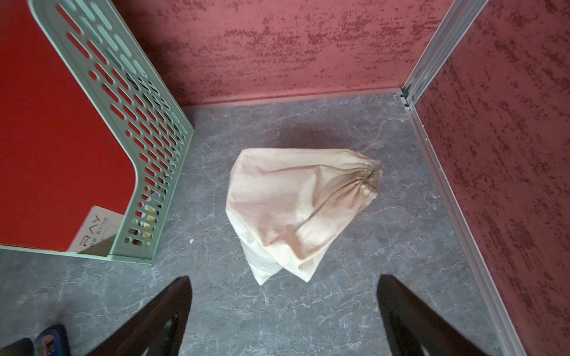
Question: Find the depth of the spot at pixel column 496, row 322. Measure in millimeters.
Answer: Approx. 287 mm

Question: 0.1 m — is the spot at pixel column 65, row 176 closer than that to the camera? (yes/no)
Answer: No

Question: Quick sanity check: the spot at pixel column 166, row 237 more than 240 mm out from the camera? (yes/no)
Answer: Yes

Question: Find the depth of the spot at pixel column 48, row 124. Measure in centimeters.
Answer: Approx. 22.3 cm

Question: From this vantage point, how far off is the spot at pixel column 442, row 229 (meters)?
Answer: Approx. 0.338 m

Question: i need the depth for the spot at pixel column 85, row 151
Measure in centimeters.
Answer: Approx. 26.0 cm

